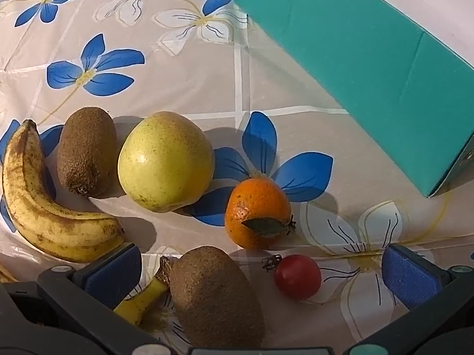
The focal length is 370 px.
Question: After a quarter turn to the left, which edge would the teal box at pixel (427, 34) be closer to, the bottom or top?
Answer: top

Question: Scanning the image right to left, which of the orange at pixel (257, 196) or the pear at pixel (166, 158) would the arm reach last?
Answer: the pear

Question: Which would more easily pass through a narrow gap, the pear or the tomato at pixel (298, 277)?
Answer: the tomato

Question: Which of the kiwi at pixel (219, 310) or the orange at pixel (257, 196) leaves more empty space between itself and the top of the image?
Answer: the kiwi

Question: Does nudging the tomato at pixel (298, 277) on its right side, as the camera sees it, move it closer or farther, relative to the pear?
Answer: closer

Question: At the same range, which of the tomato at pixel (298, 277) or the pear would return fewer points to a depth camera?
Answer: the tomato

